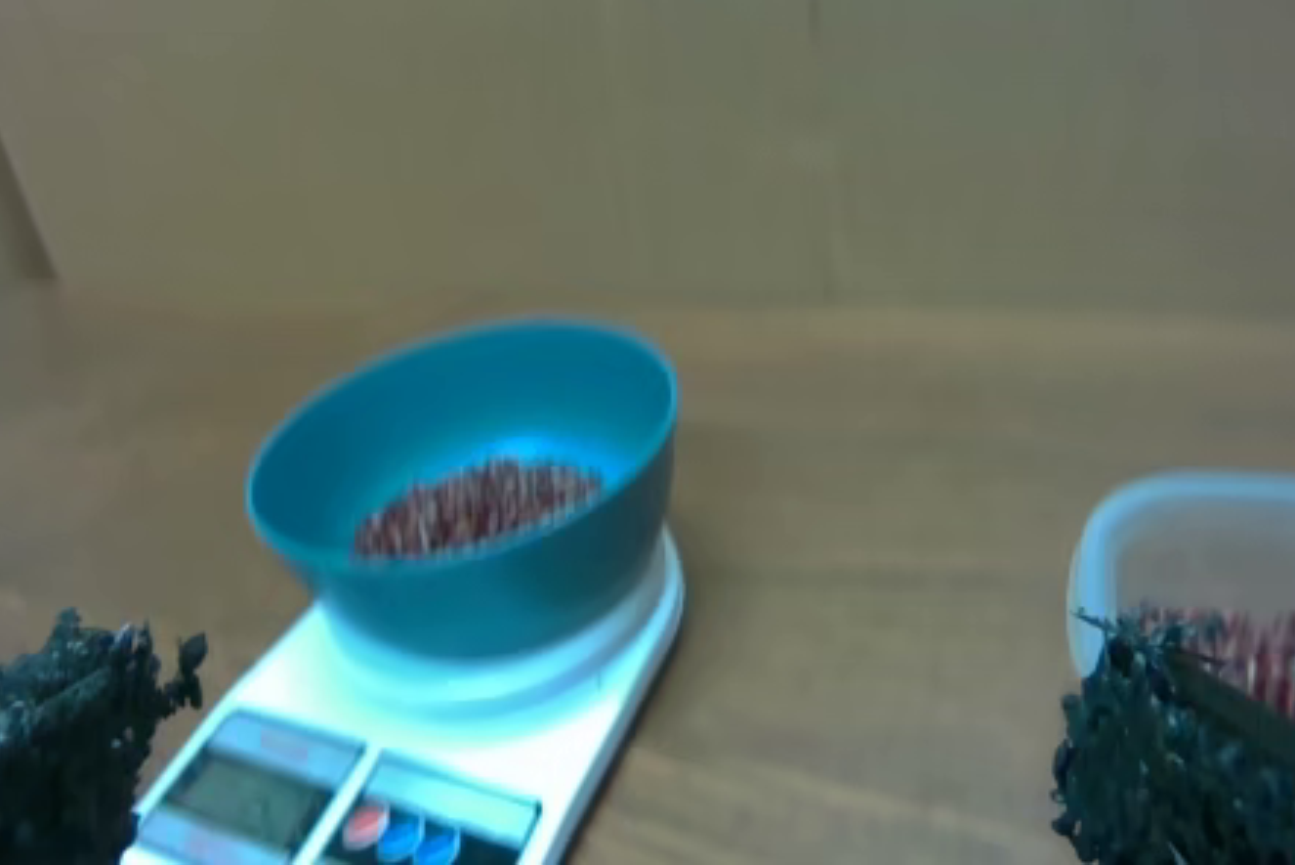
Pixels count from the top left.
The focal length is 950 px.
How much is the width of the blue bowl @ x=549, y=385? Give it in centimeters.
16.2 centimeters
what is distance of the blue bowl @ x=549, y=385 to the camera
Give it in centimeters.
44.2 centimeters
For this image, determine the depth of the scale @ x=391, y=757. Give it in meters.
0.333 meters
